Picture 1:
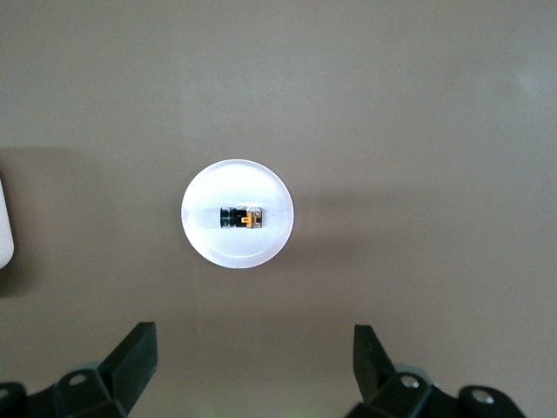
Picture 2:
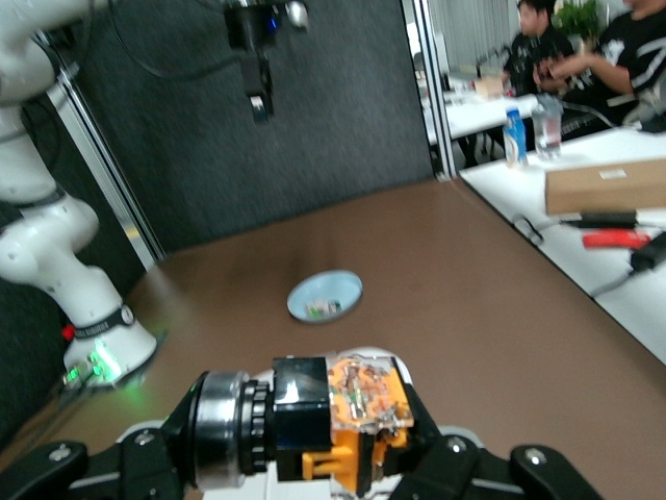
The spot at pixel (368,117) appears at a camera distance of 1.467 m.
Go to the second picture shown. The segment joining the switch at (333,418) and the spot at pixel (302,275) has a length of 1.013 m.
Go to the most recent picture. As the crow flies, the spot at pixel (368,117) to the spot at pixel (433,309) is 0.887 m.
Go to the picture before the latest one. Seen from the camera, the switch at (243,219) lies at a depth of 0.538 m.
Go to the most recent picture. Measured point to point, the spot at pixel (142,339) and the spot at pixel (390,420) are 0.986 m apart.
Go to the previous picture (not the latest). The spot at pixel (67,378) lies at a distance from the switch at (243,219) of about 0.432 m.
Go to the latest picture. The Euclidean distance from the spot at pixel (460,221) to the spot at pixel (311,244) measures 0.463 m.
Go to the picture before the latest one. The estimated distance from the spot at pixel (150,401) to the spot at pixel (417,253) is 0.578 m.
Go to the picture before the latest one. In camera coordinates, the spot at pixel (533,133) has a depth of 0.555 m.
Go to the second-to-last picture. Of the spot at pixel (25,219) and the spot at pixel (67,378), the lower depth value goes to the spot at pixel (67,378).
